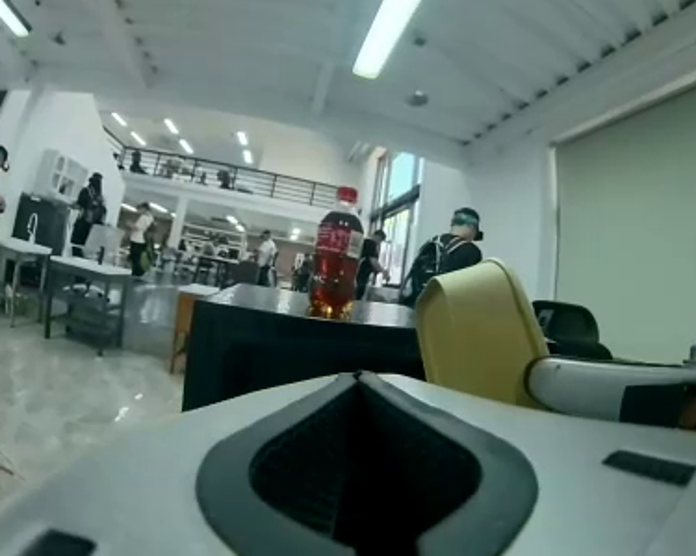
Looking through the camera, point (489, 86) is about 1.86 m away.
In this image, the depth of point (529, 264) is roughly 2.12 m.
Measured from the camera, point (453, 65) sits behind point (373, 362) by 1.44 m.
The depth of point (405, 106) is 2.36 m.
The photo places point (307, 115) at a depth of 2.43 m.
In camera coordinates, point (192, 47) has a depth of 1.69 m.
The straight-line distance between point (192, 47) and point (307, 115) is 1.24 m.
